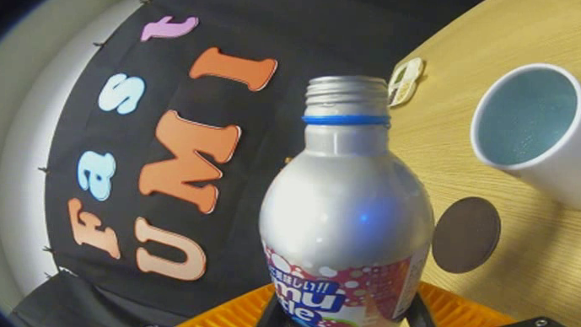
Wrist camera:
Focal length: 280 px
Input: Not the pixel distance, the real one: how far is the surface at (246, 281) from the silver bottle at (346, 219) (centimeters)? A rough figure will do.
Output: 82
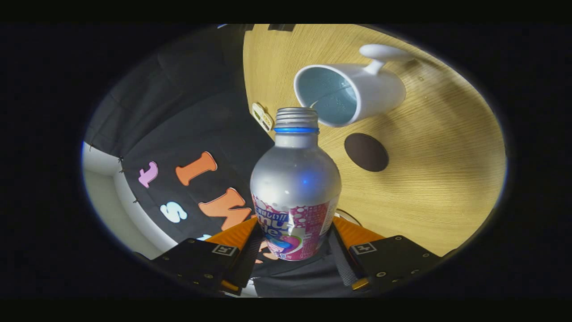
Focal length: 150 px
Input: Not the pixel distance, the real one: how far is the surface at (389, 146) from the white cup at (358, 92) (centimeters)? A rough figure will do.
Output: 13
